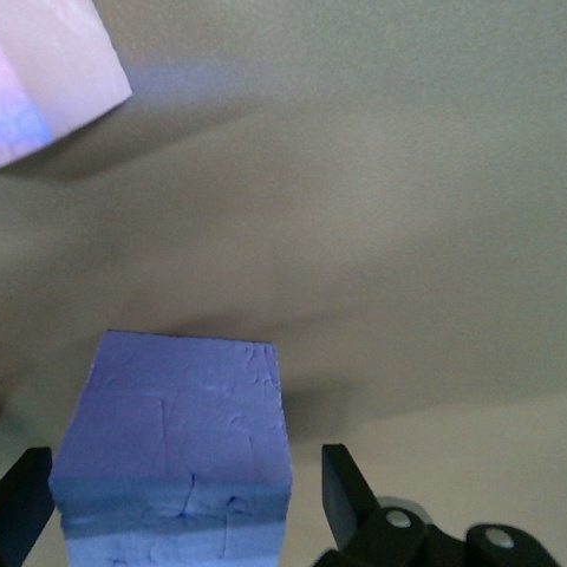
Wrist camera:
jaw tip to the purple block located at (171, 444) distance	5cm.
